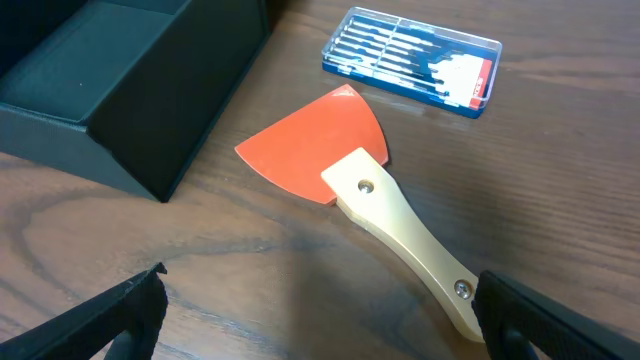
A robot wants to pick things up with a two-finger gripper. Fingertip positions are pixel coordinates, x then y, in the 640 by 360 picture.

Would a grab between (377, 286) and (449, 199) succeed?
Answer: No

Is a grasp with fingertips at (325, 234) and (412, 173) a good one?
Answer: Yes

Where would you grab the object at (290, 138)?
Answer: [[337, 230], [405, 179]]

